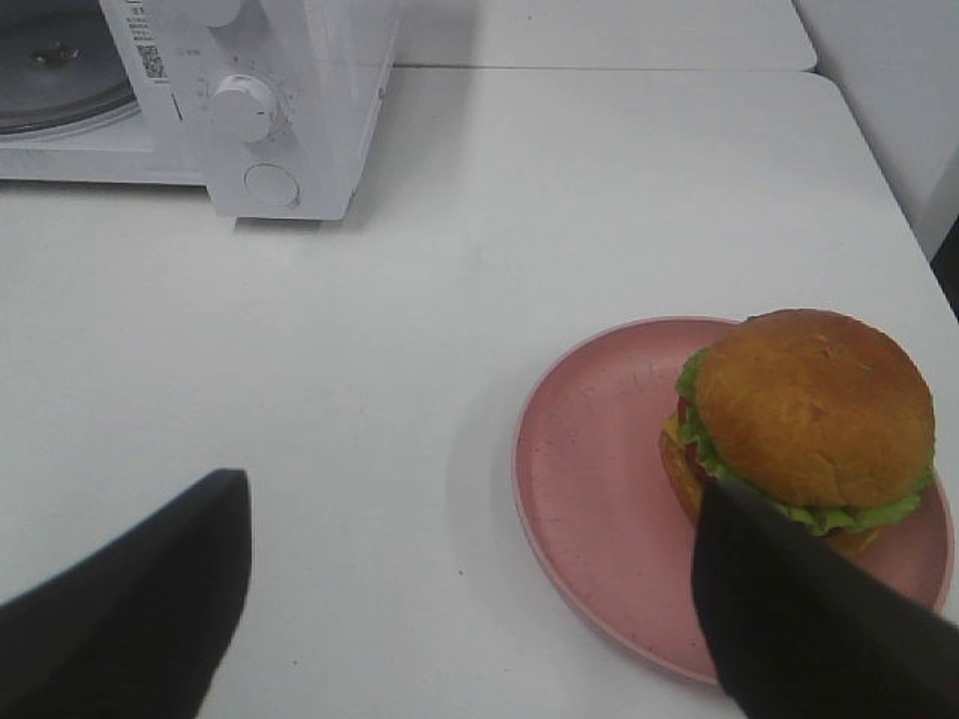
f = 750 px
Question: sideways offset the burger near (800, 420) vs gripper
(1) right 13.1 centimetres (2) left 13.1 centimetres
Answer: 1

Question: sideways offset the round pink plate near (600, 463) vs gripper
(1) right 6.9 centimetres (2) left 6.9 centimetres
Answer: 1

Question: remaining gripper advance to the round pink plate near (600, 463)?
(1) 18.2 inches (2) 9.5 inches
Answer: 2

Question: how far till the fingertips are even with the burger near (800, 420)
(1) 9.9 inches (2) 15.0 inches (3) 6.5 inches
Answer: 3

